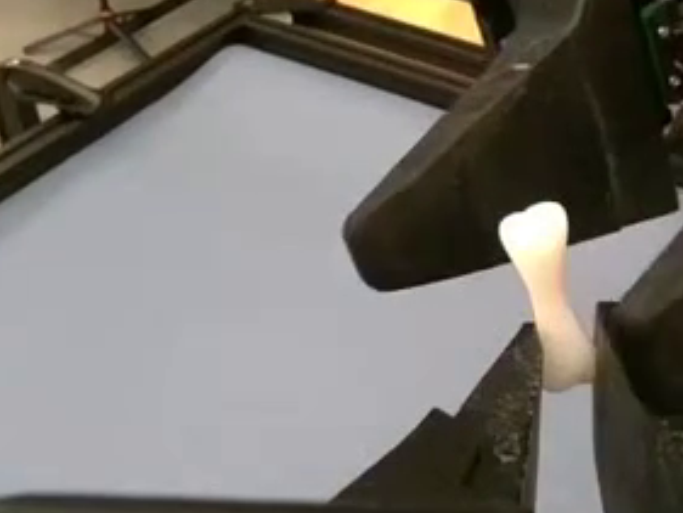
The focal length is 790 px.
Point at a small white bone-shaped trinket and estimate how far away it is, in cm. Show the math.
Position in the image: (545, 280)
Edges: (529, 207), (568, 388)
Size in the image = sqrt((568 - 529)^2 + (388 - 207)^2) = 185 px
Actual size: about 2.4 cm
Distance = focal length * actual size / size in the image = 790 * 2.4 / 185 = 10.2 cm
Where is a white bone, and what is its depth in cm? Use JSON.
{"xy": [574, 348], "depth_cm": 9.8}
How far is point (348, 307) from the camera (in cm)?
41.1
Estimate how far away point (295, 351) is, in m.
0.386
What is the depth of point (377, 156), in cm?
51.5
